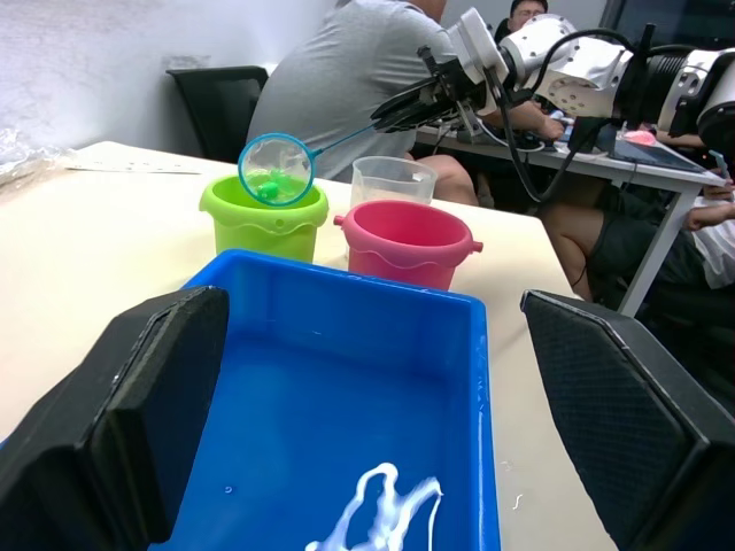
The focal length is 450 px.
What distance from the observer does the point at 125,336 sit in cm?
6.7

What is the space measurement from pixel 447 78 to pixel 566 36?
11.5cm

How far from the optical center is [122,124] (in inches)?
34.60

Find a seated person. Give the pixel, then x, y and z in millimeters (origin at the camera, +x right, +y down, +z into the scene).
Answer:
(356, 79), at (-8, -401, 953)

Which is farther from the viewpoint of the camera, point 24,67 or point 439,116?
point 24,67

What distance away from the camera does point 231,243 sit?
420mm

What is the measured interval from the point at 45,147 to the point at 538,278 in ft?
2.493

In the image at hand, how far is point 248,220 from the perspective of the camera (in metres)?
0.399

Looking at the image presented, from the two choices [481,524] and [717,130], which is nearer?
[481,524]

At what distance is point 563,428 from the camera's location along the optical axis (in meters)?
0.082

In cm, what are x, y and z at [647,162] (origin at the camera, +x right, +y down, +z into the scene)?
(76.5, -28.6, 118.6)

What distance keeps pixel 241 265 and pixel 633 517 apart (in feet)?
1.033

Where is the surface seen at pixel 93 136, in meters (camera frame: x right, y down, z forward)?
(-0.485, -0.244, 0.823)

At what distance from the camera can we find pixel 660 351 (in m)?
0.065

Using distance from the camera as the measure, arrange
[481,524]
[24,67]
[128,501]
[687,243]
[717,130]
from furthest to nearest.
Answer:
[687,243] → [24,67] → [717,130] → [481,524] → [128,501]

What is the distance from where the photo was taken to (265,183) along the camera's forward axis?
1.475ft

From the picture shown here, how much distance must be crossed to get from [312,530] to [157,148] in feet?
3.098

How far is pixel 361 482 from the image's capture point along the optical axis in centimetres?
25.5
